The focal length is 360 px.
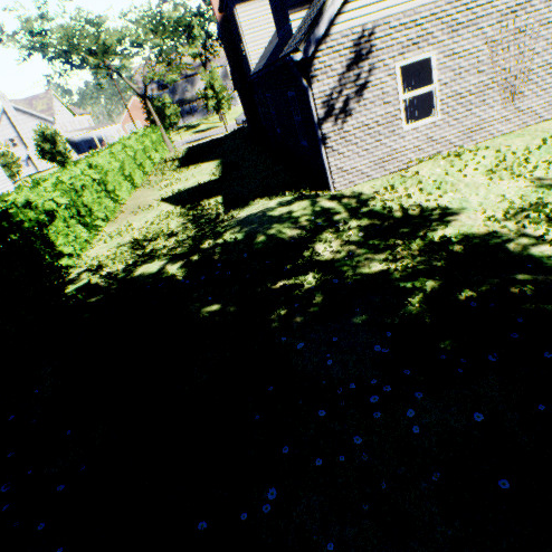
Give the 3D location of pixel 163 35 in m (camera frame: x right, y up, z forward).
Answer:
(-9.84, 21.37, 31.59)

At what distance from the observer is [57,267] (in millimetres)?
10460

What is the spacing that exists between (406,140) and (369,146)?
103 centimetres

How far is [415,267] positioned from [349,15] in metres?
6.11

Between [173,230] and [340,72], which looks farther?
[173,230]

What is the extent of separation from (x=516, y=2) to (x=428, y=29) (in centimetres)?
228

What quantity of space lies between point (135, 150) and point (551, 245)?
2372cm

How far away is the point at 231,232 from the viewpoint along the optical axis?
836 cm

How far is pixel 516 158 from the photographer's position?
755 centimetres

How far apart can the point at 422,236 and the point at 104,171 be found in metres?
15.4

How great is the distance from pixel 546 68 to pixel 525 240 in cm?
688

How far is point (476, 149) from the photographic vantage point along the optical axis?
862cm

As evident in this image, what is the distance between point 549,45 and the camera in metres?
8.64

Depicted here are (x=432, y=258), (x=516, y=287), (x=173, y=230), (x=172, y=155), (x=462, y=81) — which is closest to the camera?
(x=516, y=287)

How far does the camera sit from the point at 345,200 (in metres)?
8.24

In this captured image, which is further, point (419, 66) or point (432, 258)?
point (419, 66)

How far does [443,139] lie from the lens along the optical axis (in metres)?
9.29

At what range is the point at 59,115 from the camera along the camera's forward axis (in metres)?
63.9

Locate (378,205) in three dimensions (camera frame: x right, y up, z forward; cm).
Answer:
(226, 159, 771)

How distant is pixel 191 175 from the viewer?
18808 millimetres

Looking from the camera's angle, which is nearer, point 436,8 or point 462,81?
point 436,8

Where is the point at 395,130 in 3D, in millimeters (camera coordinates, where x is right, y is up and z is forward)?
(3085, 3798, 9002)

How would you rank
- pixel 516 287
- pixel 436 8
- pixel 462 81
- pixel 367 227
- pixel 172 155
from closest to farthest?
1. pixel 516 287
2. pixel 367 227
3. pixel 436 8
4. pixel 462 81
5. pixel 172 155
